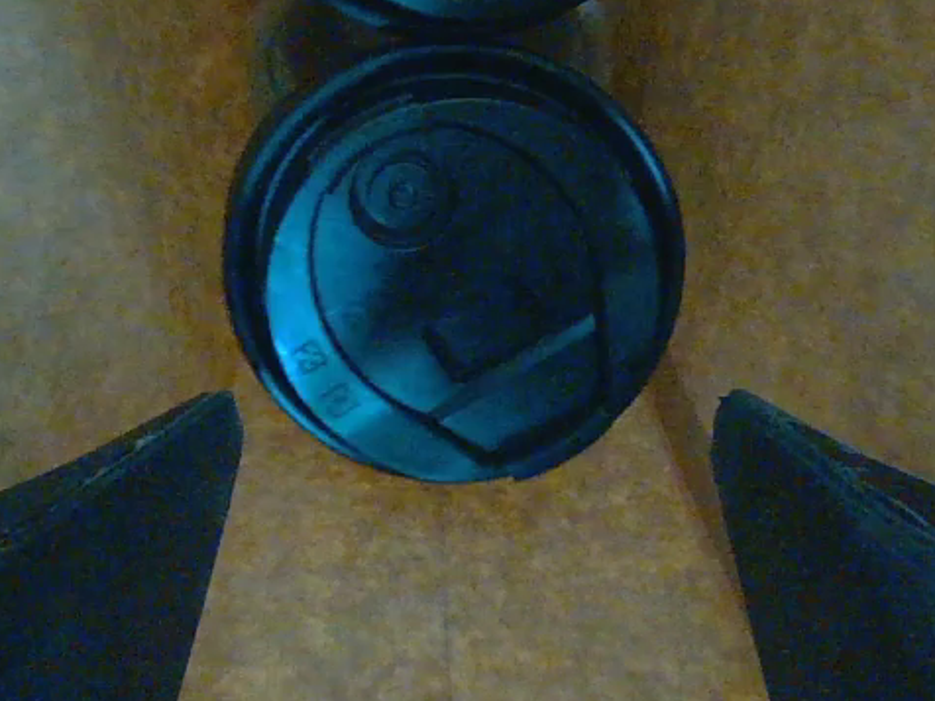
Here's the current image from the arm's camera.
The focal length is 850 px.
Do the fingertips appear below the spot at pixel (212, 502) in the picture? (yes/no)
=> No.
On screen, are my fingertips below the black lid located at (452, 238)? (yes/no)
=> Yes.
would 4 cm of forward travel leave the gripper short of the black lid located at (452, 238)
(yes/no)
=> No.
